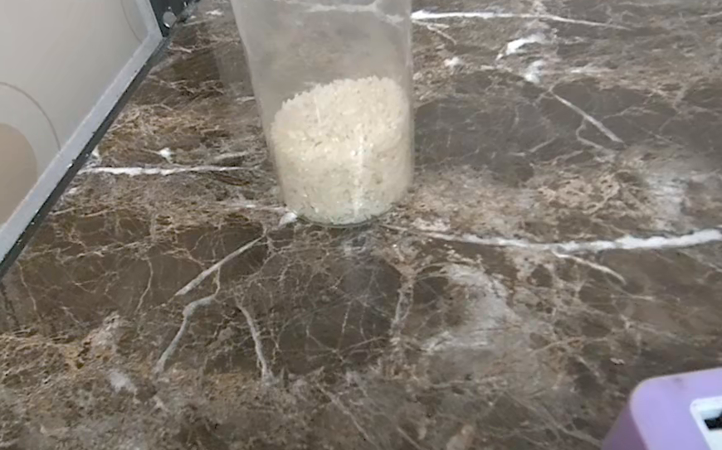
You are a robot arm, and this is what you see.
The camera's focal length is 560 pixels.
Guess how far the point at column 647, row 52 is from the lens. Answer: 30.7 cm.
For this photo, is the point at column 626, row 349 or the point at column 625, row 67 closer to the camera? Answer: The point at column 626, row 349.
I'm checking: the point at column 683, row 66 further than 17 cm from the camera? (Y/N) Answer: Y.
Could you figure out which of the point at column 633, row 14 and the point at column 69, row 307 is farther away? Answer: The point at column 633, row 14.
how far is it the point at column 227, row 327 to the point at column 647, row 52 Answer: 24.9 cm.
How far away does the point at column 227, row 327 sit from the point where this was shot? Answer: 21.9 cm.
